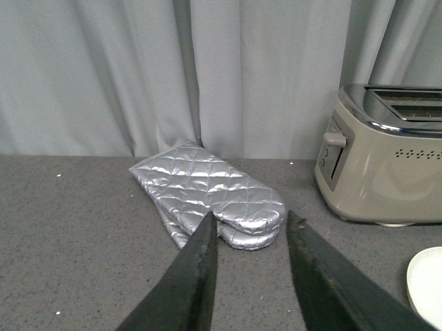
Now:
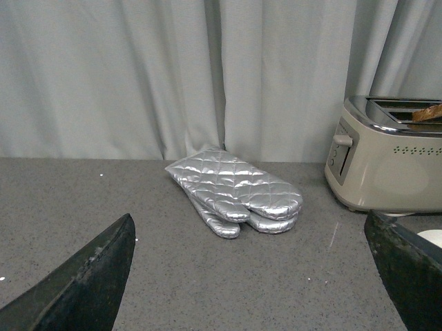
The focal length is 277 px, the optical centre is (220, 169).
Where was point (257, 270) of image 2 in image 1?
[226, 299]
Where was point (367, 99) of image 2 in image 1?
[366, 89]
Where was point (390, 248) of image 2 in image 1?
on the gripper
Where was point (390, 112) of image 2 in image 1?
[393, 106]
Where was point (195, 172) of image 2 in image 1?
[164, 174]
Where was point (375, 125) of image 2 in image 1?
[374, 123]
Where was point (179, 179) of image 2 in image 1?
[143, 183]
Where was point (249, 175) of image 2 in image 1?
[226, 177]
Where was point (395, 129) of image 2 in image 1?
[398, 129]
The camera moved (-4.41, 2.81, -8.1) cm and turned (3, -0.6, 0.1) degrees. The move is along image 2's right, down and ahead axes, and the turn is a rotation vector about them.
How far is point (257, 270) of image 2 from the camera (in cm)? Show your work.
Match in image 1: (226, 299)
Lens distortion: small
With the camera's turn undone = (226, 299) rotated by (-3, 0.6, -0.1) degrees = (229, 317)
Shift in y = 317 − 270 = 47 px
Pixels from centre = 317 − 169 = 148 px
Depth = (focal length × move down − pixels from centre × move ahead) / shift = (277 × 2.81 − 148 × (-8.1)) / 47 = (778.37 − (-1198.8)) / 47 = 1977.17 / 47 = 42.1 cm
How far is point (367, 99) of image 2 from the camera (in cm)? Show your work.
Match in image 1: (366, 89)
Lens distortion: small
With the camera's turn undone = (366, 89) rotated by (-3, 0.6, -0.1) degrees = (368, 104)
Shift in y = 104 − 99 = 5 px, too small to triangulate
Estimated depth ≈ 56.0 cm
